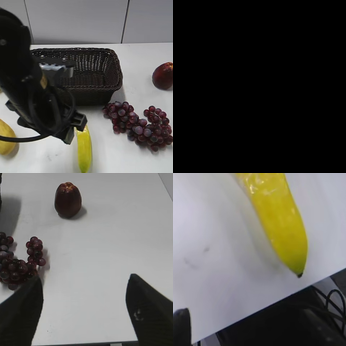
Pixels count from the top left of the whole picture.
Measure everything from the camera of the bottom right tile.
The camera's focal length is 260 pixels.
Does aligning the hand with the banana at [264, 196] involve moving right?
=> Yes.
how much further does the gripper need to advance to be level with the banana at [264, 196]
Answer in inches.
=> 4.0 in.
